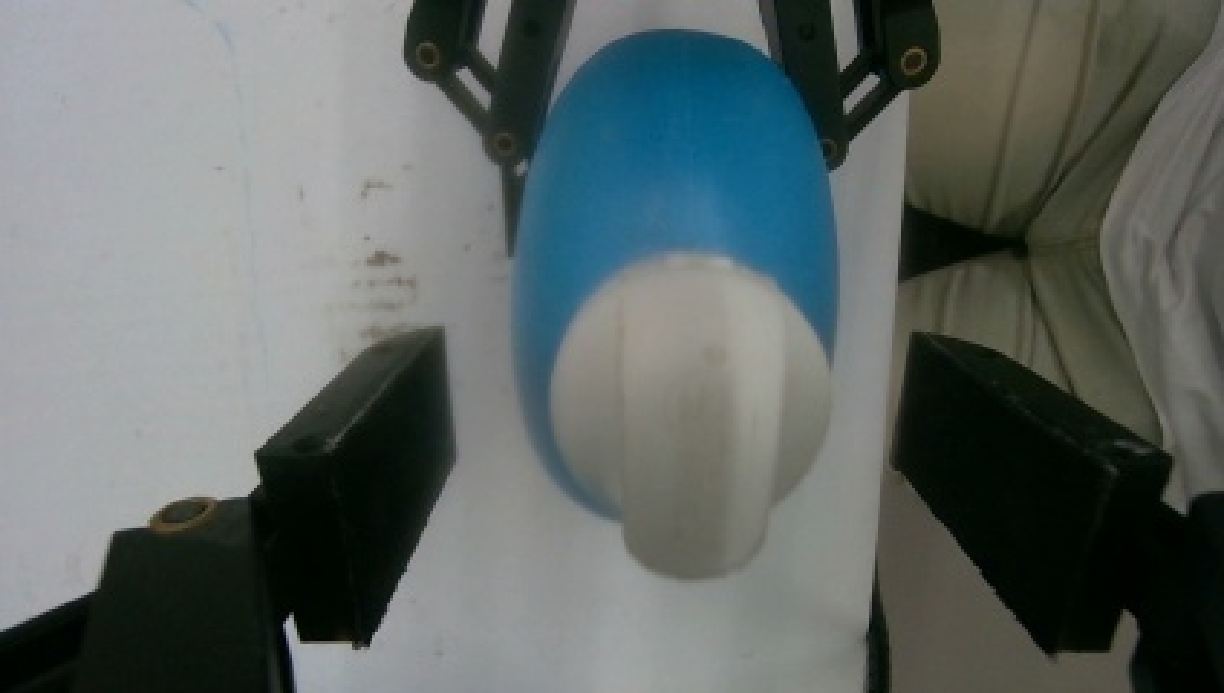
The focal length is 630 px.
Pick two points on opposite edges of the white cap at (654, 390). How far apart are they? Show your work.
Real size ≈ 3.7 cm
Endpoints: (563, 333), (798, 479)
Size in pixels = sqrt((798 - 563)^2 + (479 - 333)^2) = 277 px
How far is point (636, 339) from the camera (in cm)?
7.3
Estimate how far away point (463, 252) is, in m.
0.29
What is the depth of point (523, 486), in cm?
30.9
